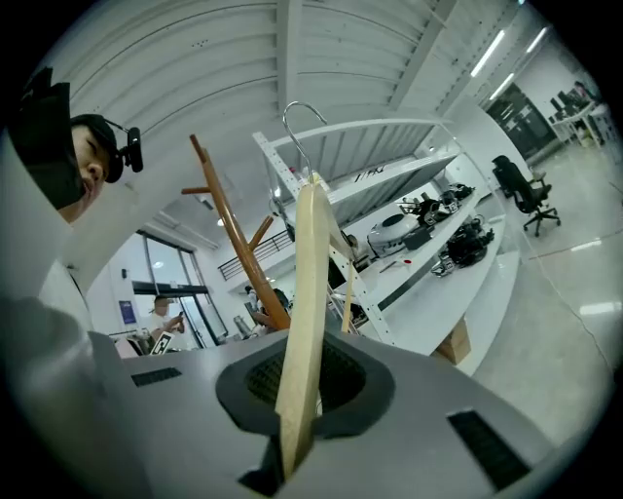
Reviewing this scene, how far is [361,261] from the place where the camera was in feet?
7.54

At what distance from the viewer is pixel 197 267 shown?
16.297 feet

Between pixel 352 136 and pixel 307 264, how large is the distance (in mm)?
1141

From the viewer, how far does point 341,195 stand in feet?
1.91

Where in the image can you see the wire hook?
[284,120]

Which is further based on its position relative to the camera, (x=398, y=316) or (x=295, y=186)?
(x=398, y=316)

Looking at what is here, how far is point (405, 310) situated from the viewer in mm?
879

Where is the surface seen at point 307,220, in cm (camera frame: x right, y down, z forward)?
(-0.3, -2.2, 9.4)

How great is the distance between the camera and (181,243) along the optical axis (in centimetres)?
427.0

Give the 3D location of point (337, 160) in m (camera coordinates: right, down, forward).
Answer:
(0.200, -0.737, 1.022)

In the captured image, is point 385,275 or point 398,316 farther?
point 398,316

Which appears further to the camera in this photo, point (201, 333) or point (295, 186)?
point (201, 333)

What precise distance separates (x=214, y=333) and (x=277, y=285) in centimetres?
293.7

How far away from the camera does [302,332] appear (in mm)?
70

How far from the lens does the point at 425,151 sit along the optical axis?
138.8 cm

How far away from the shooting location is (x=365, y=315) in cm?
188.6

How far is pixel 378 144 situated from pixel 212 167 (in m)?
1.32

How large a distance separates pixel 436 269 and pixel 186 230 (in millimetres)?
6384
